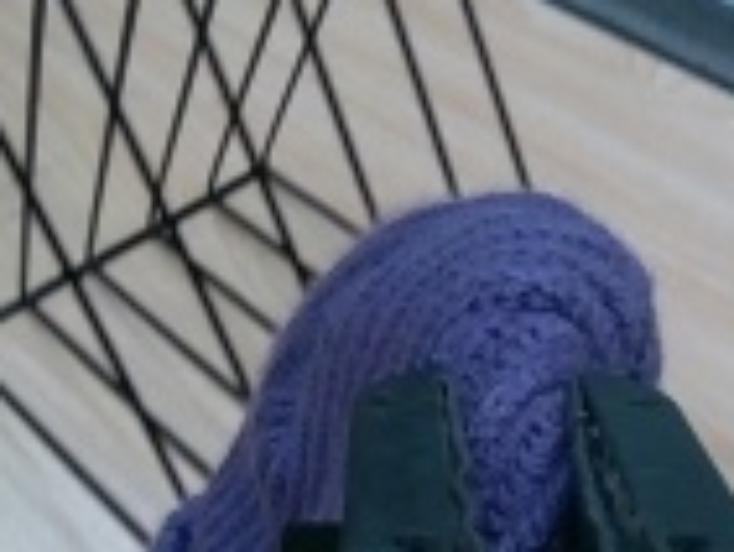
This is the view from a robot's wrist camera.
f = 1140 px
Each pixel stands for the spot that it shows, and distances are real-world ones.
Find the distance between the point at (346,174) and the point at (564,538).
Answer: 16.9 inches
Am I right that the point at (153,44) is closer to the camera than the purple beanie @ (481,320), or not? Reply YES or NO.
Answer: NO
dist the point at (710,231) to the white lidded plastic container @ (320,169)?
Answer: No white lidded plastic container in view, so I can't say.
